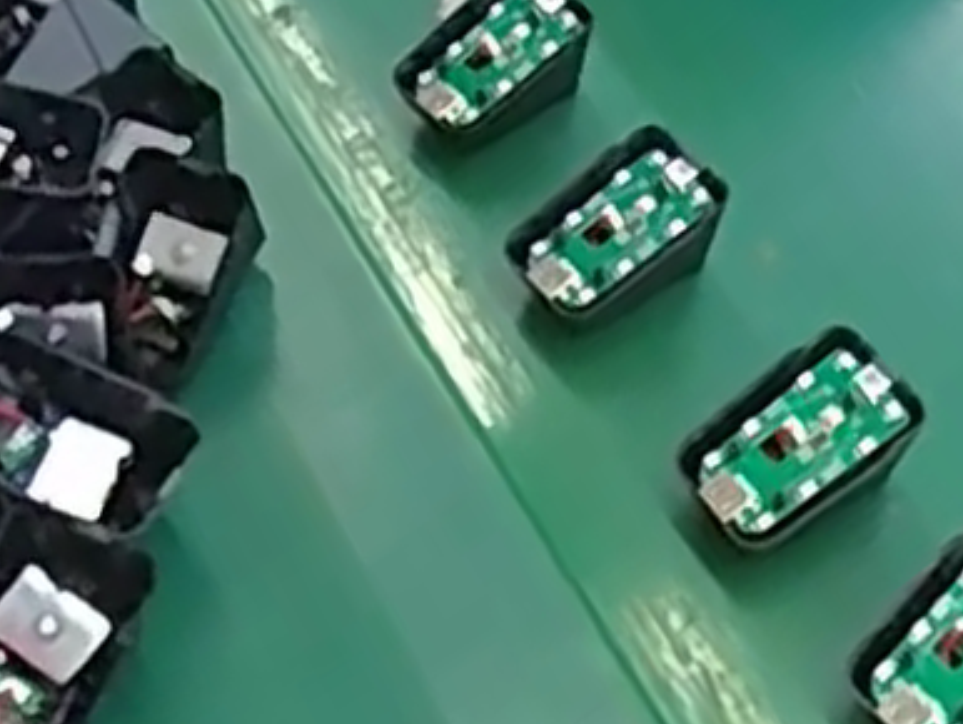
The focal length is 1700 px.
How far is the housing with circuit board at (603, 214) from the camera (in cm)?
56.5
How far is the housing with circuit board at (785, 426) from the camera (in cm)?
51.1
